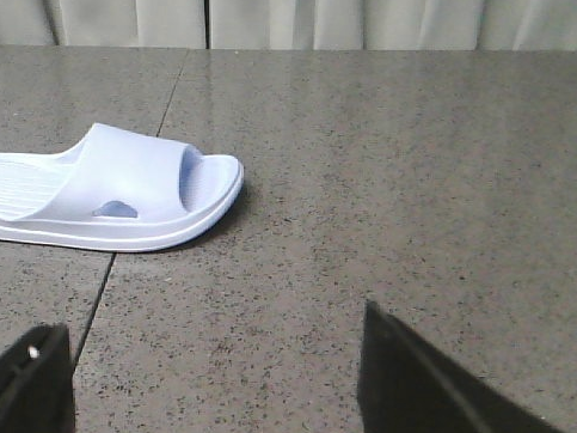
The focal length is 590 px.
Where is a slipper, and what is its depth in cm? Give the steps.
Pixel: (124, 191)
Opposite edges: (80, 246), (93, 125)
Apparent span = √((93 - 80)² + (246 - 125)²) = 122 px
Actual span ≈ 9.4 cm
Distance = focal length · actual span / apparent span = 590 · 9.4 / 122 = 45.5 cm
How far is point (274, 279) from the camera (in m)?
0.397
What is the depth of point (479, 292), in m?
0.380
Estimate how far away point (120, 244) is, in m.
0.418
